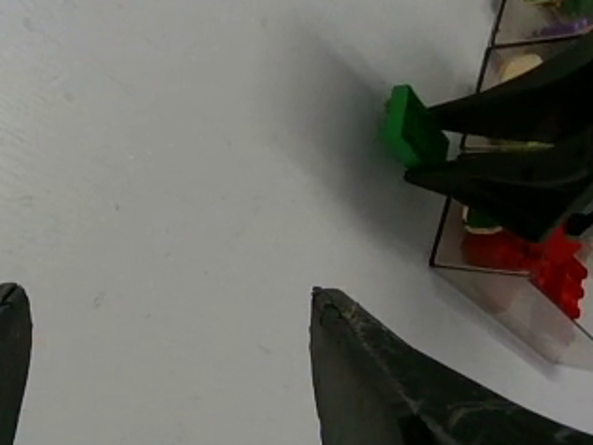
viewer distance to the point at <580, 251> (mm) = 588
range to the point at <130, 349> (mm) = 294
the point at <354, 40> observed depth (mm) = 399
depth offset the point at <465, 70> relative to the point at <179, 80> (mm) = 187
point-to-point distance the point at <354, 40>–the point at <130, 349> (mm) = 206
the point at <360, 419> depth (mm) = 105
the point at <518, 240>–the point at <360, 419> distance (mm) = 368
